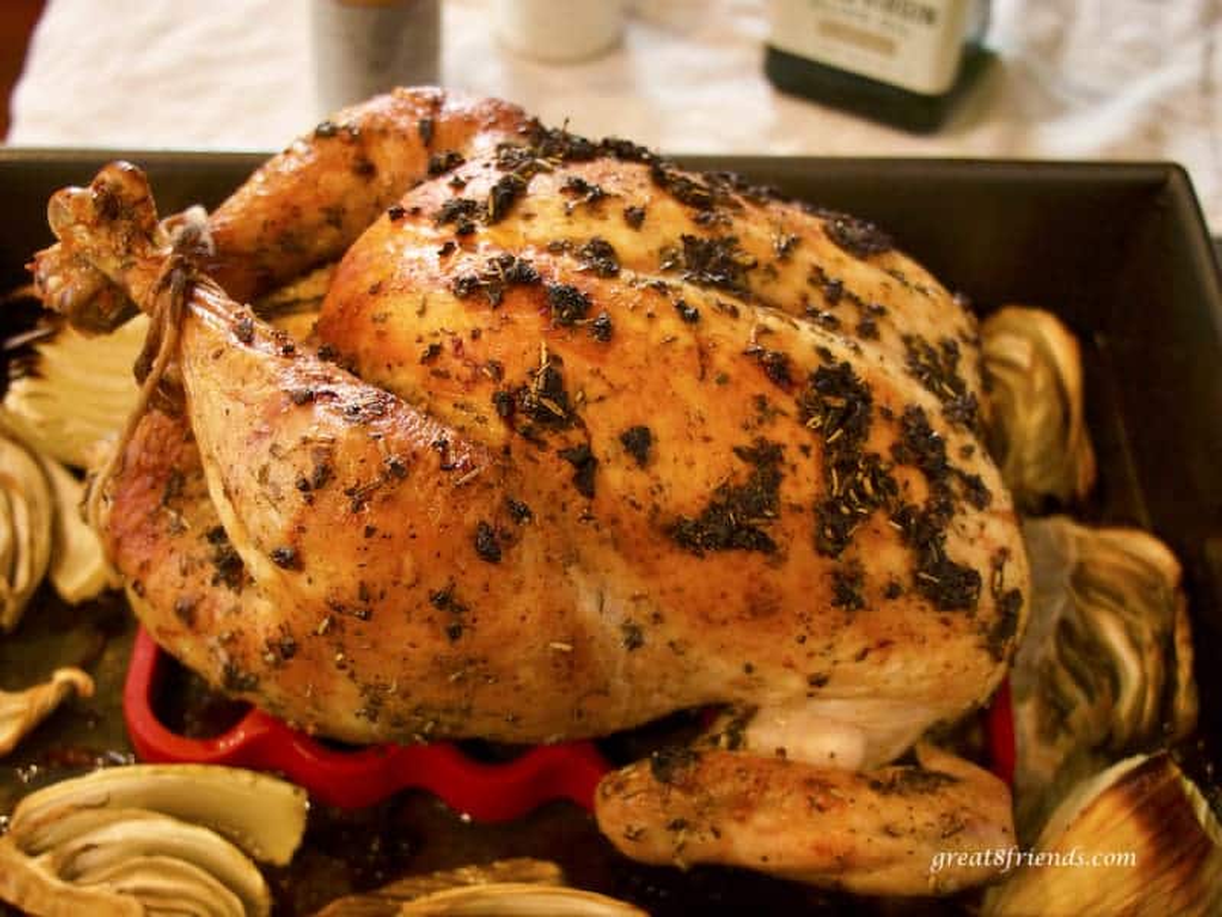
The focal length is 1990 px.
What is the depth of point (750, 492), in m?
0.461
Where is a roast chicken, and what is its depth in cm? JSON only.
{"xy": [570, 480], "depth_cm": 45.9}
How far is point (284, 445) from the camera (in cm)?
45.0
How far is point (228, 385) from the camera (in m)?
0.463
